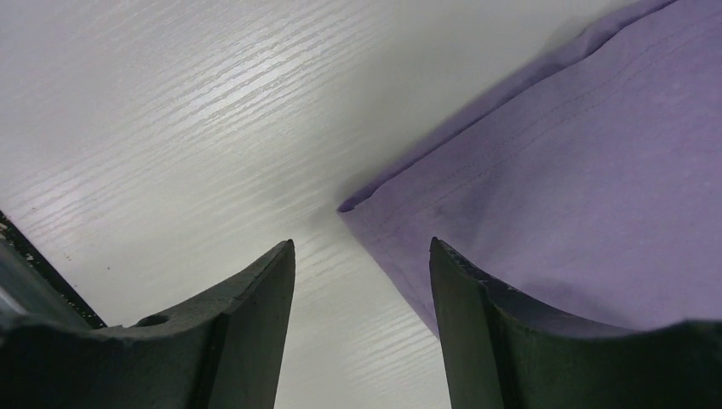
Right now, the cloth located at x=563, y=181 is 9.6 cm from the gripper tips.
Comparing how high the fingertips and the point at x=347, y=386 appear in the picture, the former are higher.
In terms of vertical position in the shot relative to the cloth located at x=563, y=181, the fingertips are further down.
